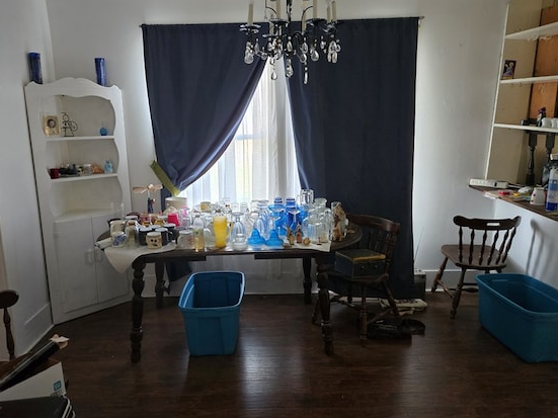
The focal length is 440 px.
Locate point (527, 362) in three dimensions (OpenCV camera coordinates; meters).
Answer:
(1.60, 1.00, 2.90)

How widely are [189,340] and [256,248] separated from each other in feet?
2.53

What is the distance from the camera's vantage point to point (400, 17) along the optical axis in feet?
11.5

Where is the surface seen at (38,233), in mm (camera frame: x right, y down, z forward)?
(-1823, 185, 3275)

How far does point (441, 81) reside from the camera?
372 centimetres

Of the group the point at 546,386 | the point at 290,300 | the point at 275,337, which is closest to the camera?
the point at 546,386

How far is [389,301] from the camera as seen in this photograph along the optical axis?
3.32m

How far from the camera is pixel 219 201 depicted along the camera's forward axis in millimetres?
3446

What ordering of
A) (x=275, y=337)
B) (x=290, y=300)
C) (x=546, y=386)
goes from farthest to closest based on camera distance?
(x=290, y=300) > (x=275, y=337) > (x=546, y=386)

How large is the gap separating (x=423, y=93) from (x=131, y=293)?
306cm

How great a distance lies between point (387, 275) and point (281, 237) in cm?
83

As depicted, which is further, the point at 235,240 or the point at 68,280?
the point at 68,280

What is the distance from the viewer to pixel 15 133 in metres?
2.98

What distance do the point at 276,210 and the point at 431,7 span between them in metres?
2.10

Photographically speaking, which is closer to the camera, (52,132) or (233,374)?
(233,374)

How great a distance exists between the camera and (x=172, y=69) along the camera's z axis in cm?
353

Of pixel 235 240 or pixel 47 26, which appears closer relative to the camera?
pixel 235 240

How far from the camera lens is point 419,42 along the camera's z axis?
364cm

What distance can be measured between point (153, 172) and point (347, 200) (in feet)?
5.53

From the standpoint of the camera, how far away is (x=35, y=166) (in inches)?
127

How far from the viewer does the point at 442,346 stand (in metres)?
3.10

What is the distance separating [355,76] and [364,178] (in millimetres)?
833

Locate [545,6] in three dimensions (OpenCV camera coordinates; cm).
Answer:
(208, -159, 351)
